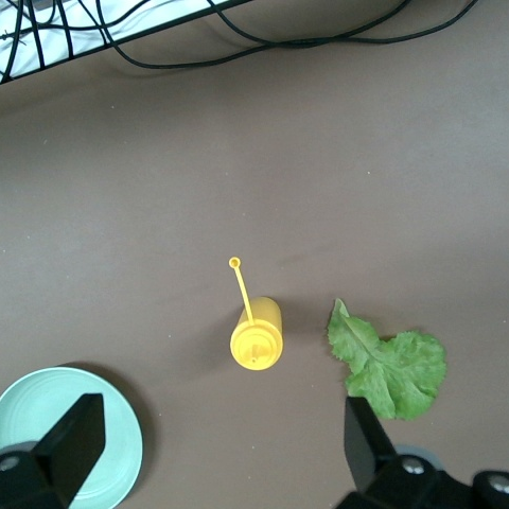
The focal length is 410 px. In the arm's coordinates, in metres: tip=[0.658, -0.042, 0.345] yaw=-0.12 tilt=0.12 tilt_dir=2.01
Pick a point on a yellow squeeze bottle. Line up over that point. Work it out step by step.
Yellow squeeze bottle: at (256, 337)
Where the gripper would land: (257, 317)
Error right in the picture: about 0.000 m
Error up in the picture: about -0.013 m
Picture right, in the arm's axes = (cos(yaw), sin(yaw)) = (cos(-0.12), sin(-0.12)) = (0.993, -0.120)
Picture up, in the arm's axes = (-sin(yaw), cos(yaw)) = (0.120, 0.993)
Move = error right * picture right + error up * picture up = 0.000 * (0.993, -0.120) + (-0.013) * (0.120, 0.993) = (-0.002, -0.013) m
Goal = tip + move = (0.658, -0.042) + (-0.002, -0.013) = (0.656, -0.055) m
Length of the move = sqrt((-0.002)^2 + (-0.013)^2) = 0.013 m
Lined up before the move (within 0.02 m)? 0.013 < 0.02, so yes
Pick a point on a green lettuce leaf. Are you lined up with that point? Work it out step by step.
Green lettuce leaf: at (390, 367)
Where the gripper would land: (257, 317)
Error right in the picture: about 0.153 m
Error up in the picture: about -0.080 m
Picture right, in the arm's axes = (cos(yaw), sin(yaw)) = (cos(-0.12), sin(-0.12)) = (0.993, -0.120)
Picture up, in the arm's axes = (-sin(yaw), cos(yaw)) = (0.120, 0.993)
Move = error right * picture right + error up * picture up = 0.153 * (0.993, -0.120) + (-0.080) * (0.120, 0.993) = (0.142, -0.098) m
Goal = tip + move = (0.658, -0.042) + (0.142, -0.098) = (0.800, -0.140) m
Length of the move = sqrt(0.142^2 + (-0.098)^2) = 0.173 m
Lined up (within 0.02 m)? 0.173 >= 0.02, so no
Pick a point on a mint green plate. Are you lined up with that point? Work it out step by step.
Mint green plate: at (119, 452)
Where the gripper would land: (257, 317)
Error right in the picture: about -0.187 m
Error up in the picture: about -0.194 m
Picture right, in the arm's axes = (cos(yaw), sin(yaw)) = (cos(-0.12), sin(-0.12)) = (0.993, -0.120)
Picture up, in the arm's axes = (-sin(yaw), cos(yaw)) = (0.120, 0.993)
Move = error right * picture right + error up * picture up = -0.187 * (0.993, -0.120) + (-0.194) * (0.120, 0.993) = (-0.209, -0.170) m
Goal = tip + move = (0.658, -0.042) + (-0.209, -0.170) = (0.449, -0.212) m
Length of the move = sqrt((-0.209)^2 + (-0.170)^2) = 0.269 m
Lined up (within 0.02 m)? 0.269 >= 0.02, so no
